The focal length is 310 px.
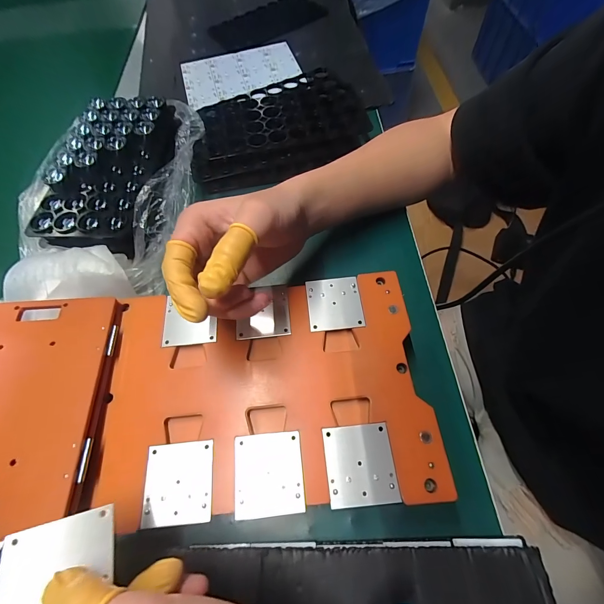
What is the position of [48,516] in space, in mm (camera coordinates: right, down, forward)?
(-144, 122, 175)

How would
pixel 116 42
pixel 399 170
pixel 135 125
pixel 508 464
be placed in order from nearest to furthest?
pixel 399 170, pixel 135 125, pixel 508 464, pixel 116 42

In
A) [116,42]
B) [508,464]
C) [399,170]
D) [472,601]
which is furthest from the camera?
[116,42]

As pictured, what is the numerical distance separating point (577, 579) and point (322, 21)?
2.733ft

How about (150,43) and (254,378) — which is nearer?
(254,378)

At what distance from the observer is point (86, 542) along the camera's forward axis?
0.15 metres

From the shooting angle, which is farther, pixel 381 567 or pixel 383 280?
pixel 383 280

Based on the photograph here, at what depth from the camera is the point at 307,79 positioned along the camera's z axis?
41.8 cm

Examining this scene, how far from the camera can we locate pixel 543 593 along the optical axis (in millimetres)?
183

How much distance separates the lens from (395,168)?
11.62 inches

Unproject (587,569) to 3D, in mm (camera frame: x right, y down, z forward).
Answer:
(298, 280, 325)

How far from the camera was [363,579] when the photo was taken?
7.50 inches

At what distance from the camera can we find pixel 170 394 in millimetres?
231

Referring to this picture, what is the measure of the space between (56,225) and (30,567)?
0.845 ft

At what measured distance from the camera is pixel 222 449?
21.2 cm

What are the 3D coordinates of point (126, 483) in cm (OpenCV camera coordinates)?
(-11.5, 11.9, 20.2)

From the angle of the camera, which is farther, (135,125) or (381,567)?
(135,125)

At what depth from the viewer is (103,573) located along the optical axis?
14.8cm

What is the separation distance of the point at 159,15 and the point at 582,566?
1117 mm

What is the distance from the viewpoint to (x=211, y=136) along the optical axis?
0.36 m

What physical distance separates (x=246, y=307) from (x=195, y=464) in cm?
11.2

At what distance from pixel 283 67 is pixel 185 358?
1.515 feet

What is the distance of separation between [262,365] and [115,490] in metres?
0.12
